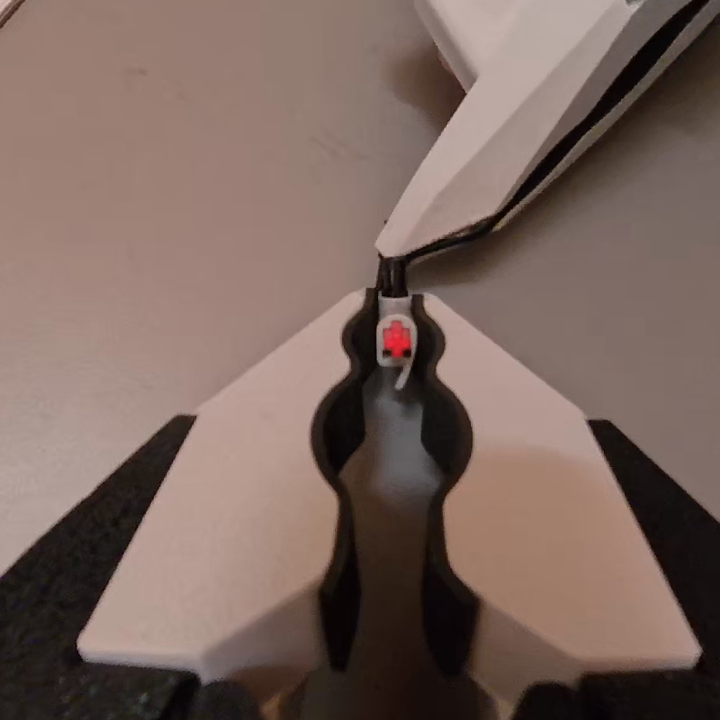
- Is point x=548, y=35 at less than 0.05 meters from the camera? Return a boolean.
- False
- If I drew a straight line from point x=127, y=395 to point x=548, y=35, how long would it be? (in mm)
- 109 millimeters.
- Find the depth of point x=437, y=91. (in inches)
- 6.9 inches.
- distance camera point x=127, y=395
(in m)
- 0.139 meters.
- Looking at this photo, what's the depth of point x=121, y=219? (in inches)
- 5.8 inches.
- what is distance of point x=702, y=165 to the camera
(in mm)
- 185 millimeters.
